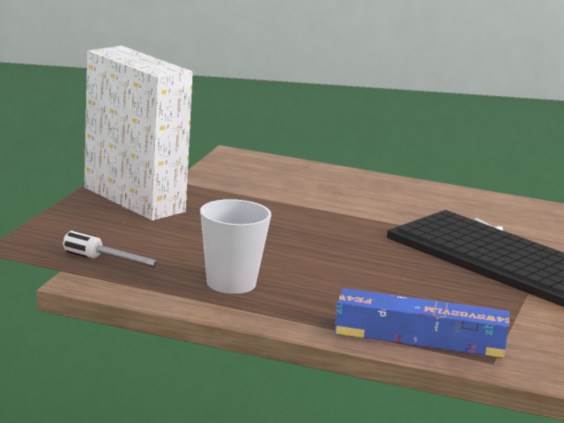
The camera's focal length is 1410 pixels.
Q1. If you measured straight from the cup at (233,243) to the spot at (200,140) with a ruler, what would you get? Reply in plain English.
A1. About 283 centimetres, straight-line.

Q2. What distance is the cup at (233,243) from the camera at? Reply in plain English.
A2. About 168 centimetres from the camera.

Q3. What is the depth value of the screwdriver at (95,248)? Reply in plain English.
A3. 178 centimetres or so.

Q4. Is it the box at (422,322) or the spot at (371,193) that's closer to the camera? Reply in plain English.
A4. The box at (422,322) is closer.

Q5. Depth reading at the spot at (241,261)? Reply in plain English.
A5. 170 centimetres, roughly.

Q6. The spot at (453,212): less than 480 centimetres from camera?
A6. Yes.

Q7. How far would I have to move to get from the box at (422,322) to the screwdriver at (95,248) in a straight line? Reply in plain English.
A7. About 44 centimetres, straight-line.

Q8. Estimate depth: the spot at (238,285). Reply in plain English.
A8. Roughly 171 centimetres from the viewpoint.

